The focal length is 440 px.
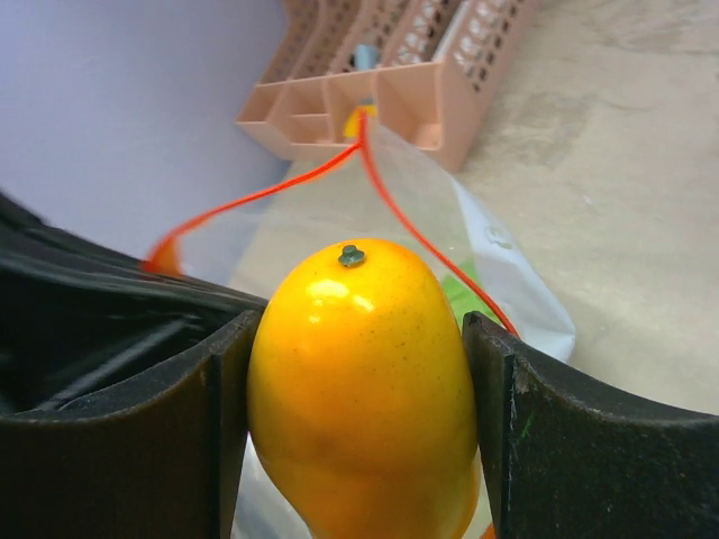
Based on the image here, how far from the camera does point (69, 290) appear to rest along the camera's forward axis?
119 mm

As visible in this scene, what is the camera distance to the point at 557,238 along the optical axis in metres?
0.358

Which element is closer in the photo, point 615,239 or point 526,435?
point 526,435

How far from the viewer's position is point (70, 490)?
0.057m

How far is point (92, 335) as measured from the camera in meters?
0.130

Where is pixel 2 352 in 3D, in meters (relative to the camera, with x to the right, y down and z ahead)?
(-0.102, 0.021, 0.122)

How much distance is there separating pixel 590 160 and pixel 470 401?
328 millimetres

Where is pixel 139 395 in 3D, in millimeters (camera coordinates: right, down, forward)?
(-41, 22, 79)

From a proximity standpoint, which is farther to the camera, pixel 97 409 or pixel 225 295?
pixel 225 295

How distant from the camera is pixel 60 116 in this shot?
47.7cm

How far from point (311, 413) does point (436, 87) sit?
404 mm

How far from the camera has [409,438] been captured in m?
0.102

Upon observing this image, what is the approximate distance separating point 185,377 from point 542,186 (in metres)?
0.367

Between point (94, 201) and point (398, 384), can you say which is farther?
point (94, 201)

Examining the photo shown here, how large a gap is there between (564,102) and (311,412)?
0.412 meters

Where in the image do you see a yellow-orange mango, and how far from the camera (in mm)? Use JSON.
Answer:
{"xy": [357, 393], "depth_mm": 100}

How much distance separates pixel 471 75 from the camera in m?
0.431

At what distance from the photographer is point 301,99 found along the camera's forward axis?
565 mm
